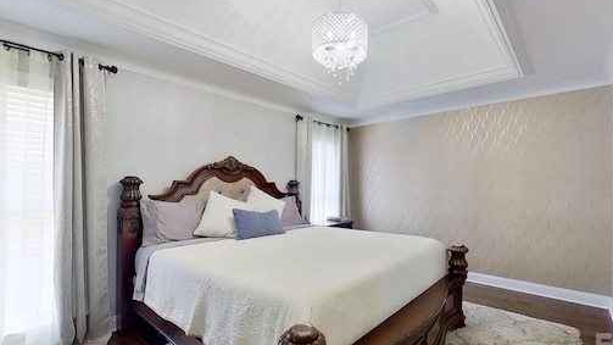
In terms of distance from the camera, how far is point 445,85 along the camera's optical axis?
11.0 ft

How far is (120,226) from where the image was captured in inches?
109

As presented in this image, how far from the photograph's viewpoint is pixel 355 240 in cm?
266

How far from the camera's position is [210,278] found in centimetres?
177

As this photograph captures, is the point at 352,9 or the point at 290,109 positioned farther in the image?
the point at 290,109

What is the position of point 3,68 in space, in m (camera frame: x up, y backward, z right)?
(0.70, -2.31, -2.05)

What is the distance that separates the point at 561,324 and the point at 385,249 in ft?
5.89

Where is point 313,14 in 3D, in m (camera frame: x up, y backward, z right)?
(1.50, -2.99, 0.09)

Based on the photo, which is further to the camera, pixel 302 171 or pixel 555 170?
pixel 302 171

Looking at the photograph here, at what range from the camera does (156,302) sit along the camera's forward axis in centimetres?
220

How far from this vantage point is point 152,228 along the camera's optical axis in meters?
2.72

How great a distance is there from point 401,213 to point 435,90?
1864mm

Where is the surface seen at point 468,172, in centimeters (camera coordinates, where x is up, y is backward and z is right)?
(0, -381, 212)

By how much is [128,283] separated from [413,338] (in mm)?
2328

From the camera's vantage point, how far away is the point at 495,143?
3.61 meters

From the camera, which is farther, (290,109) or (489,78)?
(290,109)

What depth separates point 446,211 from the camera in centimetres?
400

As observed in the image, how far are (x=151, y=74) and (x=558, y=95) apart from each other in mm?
4259

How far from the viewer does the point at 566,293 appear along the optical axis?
303 centimetres

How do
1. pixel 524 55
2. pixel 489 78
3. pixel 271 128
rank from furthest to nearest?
pixel 271 128, pixel 489 78, pixel 524 55

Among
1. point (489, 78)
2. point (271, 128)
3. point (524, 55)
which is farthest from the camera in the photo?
point (271, 128)

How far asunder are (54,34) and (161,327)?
2286 millimetres

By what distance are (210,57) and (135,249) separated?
1775 mm
